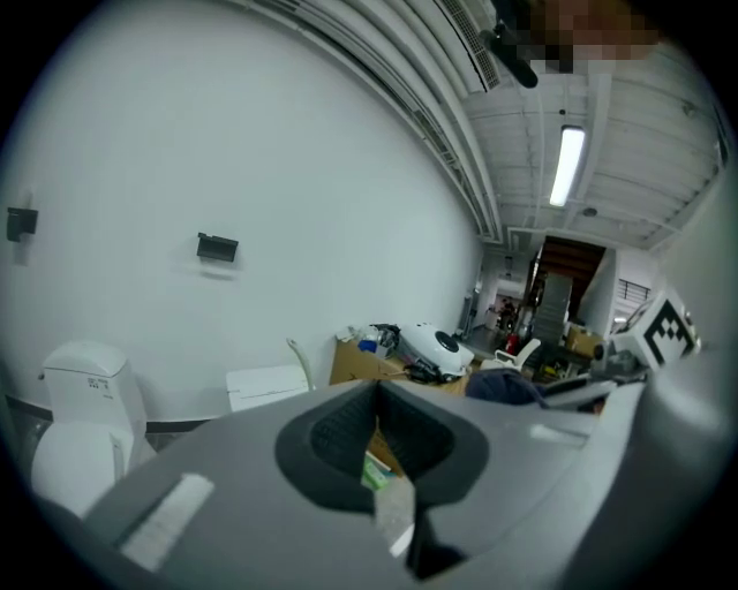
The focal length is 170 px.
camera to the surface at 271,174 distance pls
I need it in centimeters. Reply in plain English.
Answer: From the viewpoint of this photo, the surface at 271,174 is 70.8 centimetres away.
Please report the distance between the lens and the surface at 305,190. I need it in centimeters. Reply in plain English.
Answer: The surface at 305,190 has a depth from the camera of 85.3 centimetres.
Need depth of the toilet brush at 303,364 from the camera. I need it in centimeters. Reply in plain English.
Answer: The toilet brush at 303,364 sits 44.2 centimetres from the camera.
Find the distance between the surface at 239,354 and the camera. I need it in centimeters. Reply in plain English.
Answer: Relative to the camera, the surface at 239,354 sits at a depth of 78.2 centimetres.
